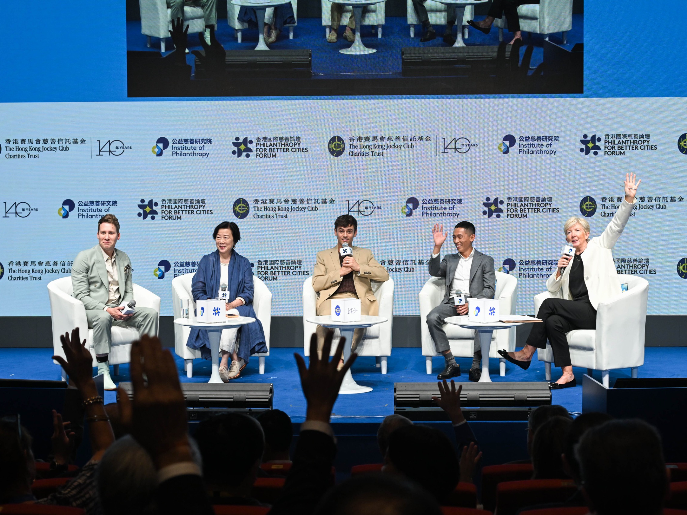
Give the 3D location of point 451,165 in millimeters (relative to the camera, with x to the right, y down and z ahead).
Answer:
(1041, -890, 6962)

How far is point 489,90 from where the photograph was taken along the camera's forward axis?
694cm

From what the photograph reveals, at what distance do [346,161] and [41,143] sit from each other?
2965 mm

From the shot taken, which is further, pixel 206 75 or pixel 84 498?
pixel 206 75

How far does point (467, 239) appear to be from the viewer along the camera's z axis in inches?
241

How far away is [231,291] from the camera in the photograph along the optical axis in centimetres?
606

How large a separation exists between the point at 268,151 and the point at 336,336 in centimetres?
216

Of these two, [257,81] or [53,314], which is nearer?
[53,314]

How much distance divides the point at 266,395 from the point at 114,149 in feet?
14.0

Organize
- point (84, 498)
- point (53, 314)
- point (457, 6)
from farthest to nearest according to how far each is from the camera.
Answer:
point (457, 6) > point (53, 314) > point (84, 498)

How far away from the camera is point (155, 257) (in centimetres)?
710

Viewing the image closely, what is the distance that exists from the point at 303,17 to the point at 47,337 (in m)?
4.05

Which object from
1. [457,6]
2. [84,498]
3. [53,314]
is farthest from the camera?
[457,6]

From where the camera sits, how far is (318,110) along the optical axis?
23.0 feet

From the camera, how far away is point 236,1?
7.04m

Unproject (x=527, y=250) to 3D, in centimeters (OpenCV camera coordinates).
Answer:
(179, -7, 698)

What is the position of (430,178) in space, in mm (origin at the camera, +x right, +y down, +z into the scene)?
(840, -768, 6970)

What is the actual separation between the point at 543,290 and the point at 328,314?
90.3 inches

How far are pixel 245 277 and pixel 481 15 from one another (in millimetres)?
3403

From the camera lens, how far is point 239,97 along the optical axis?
23.1 feet

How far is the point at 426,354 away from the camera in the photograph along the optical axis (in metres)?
6.03

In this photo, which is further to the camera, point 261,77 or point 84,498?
point 261,77

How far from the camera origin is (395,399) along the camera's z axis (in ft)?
11.4
